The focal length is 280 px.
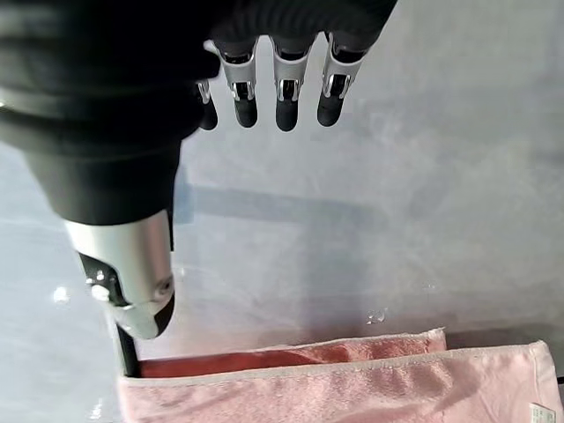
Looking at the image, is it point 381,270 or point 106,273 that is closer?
point 106,273

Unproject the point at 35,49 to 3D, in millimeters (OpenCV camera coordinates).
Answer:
(-34, -26, 40)

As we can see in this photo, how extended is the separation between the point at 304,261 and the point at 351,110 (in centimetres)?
14.9

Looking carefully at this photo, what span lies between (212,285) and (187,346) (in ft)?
0.277

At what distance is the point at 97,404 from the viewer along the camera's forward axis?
34.9 cm

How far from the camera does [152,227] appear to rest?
71 millimetres

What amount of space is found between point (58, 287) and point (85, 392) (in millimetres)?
144

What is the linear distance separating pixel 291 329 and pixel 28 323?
0.302m

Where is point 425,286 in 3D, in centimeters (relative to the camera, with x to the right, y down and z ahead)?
(16.3, 6.4, 29.0)

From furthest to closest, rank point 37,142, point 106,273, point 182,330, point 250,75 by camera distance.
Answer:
point 182,330, point 250,75, point 106,273, point 37,142

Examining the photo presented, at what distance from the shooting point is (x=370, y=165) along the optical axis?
0.847 ft

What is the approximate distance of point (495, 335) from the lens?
30.2cm

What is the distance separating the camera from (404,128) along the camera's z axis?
0.815ft

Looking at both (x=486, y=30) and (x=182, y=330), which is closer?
(x=486, y=30)

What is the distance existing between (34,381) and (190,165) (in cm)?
34.0

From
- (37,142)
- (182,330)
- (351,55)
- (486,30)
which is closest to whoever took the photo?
(37,142)

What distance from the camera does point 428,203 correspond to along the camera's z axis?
0.874 ft

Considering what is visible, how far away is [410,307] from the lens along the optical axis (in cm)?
29.7

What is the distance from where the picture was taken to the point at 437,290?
0.291 m

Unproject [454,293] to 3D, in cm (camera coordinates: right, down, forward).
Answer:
(19.3, 7.1, 29.0)

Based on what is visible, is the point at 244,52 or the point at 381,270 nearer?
the point at 244,52

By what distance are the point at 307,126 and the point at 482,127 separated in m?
0.153

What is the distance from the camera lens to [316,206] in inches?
10.67
